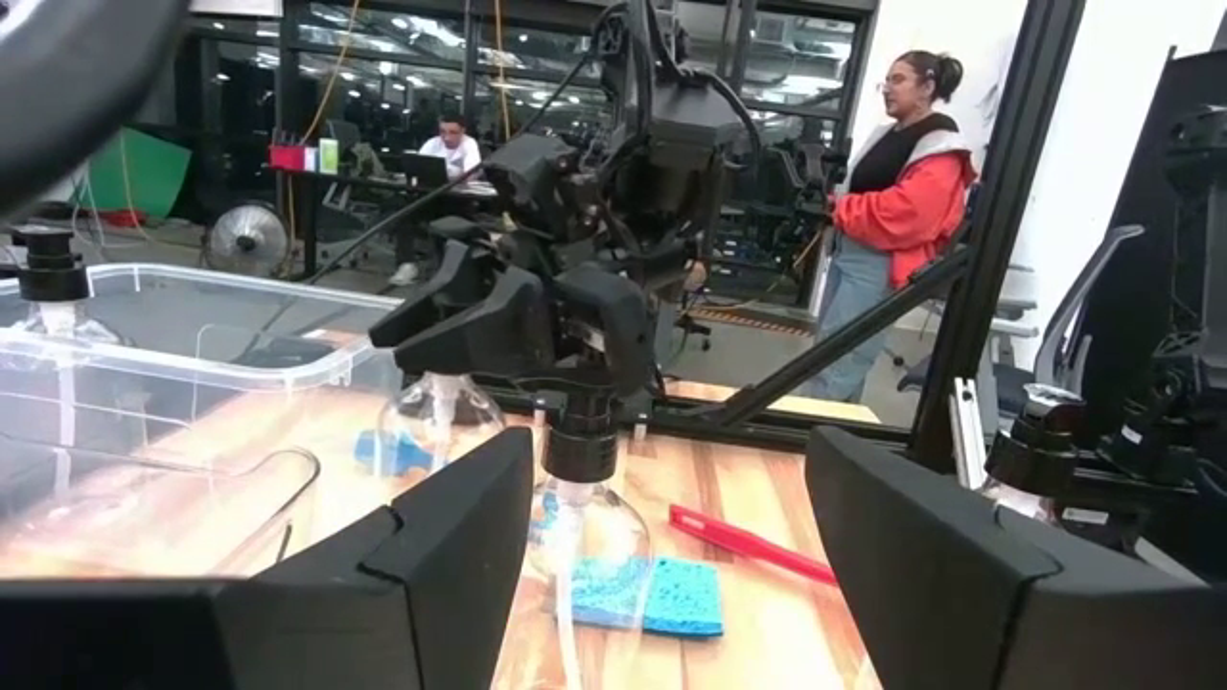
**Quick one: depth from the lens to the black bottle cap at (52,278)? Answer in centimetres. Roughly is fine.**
34 cm

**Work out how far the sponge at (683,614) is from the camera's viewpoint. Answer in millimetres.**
374 mm

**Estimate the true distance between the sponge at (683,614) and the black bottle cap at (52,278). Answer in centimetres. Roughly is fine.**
40 cm

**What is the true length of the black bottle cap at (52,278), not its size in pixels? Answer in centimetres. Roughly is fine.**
4 cm

